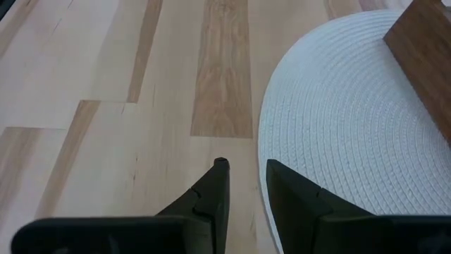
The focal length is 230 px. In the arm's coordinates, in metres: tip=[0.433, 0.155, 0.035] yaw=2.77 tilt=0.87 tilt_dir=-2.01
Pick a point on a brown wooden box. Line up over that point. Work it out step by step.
Brown wooden box: pixel (417, 39)
Spot straight below the gripper: (237, 189)
Gap right in the picture ≈ 0.154 m
Gap up in the picture ≈ 0.125 m
Picture right, in the arm's axes = (cos(yaw), sin(yaw)) = (cos(2.77), sin(2.77)) = (-0.932, 0.363)
Picture up, in the arm's axes = (-sin(yaw), cos(yaw)) = (-0.363, -0.932)
Move = gap right × picture right + gap up × picture up = 0.154 × (-0.932, 0.363) + 0.125 × (-0.363, -0.932) = (-0.189, -0.061) m
Target = tip + move = (0.433, 0.155) + (-0.189, -0.061) = (0.244, 0.094) m
Length of the move = √((-0.189)² + (-0.061)²) = 0.199 m
Lined up before moving (within 0.02 m)? 0.199 ≥ 0.02, so no
